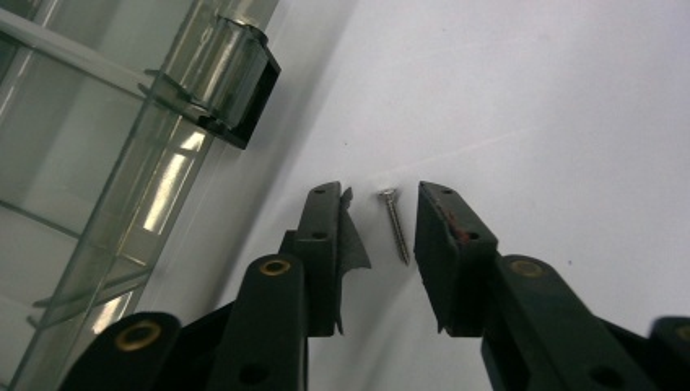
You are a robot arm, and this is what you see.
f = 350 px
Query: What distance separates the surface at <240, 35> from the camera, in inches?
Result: From the lens, the surface at <240, 35> is about 3 in away.
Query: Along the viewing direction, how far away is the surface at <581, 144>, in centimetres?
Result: The surface at <581, 144> sits 12 cm from the camera.
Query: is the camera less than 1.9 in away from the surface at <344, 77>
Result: nope
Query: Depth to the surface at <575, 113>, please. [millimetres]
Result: Seen from the camera, the surface at <575, 113> lies at a depth of 116 mm.
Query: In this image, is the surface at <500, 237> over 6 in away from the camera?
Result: nope
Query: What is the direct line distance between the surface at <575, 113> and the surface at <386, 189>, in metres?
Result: distance from the surface at <575, 113> to the surface at <386, 189> is roughly 0.07 m
